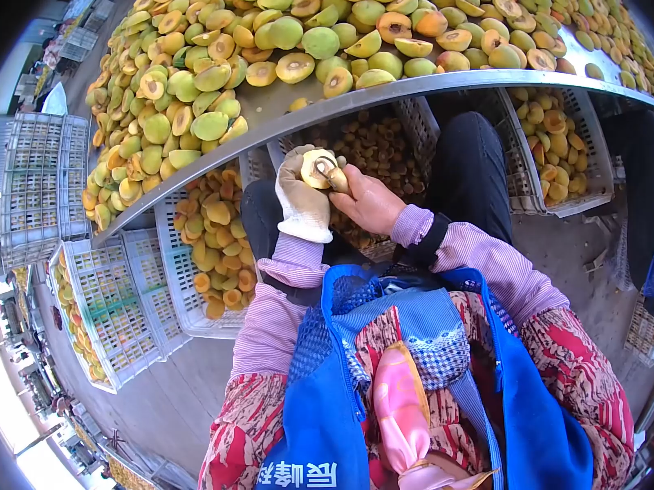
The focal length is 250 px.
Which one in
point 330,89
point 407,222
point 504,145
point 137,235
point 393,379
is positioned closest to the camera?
point 393,379

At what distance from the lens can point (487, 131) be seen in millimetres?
269

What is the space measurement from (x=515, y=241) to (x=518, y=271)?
611mm

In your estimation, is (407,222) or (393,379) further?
(407,222)

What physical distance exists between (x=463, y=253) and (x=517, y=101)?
519 millimetres

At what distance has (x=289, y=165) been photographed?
31.3 cm

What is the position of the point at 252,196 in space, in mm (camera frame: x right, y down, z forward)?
(-110, -71, 352)

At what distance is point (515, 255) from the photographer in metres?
0.24

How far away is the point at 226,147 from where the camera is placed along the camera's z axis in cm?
35.6

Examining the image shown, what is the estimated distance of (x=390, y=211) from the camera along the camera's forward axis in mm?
284

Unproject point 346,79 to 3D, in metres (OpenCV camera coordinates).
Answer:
(0.026, -0.241, 0.306)

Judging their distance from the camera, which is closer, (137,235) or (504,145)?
(504,145)

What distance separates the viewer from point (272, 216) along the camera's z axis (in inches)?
13.33

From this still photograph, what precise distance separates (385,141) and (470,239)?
1.782 feet

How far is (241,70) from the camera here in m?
0.33

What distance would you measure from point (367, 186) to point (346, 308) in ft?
0.52

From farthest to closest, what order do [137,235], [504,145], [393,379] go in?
[137,235] → [504,145] → [393,379]

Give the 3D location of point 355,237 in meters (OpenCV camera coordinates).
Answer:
(0.086, -0.024, 0.749)

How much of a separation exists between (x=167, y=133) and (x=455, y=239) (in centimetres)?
52.6

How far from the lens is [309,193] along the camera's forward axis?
0.32 meters

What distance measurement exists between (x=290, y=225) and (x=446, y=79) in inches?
12.13

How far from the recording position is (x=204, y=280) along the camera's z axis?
738mm

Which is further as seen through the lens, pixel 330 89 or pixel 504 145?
pixel 504 145
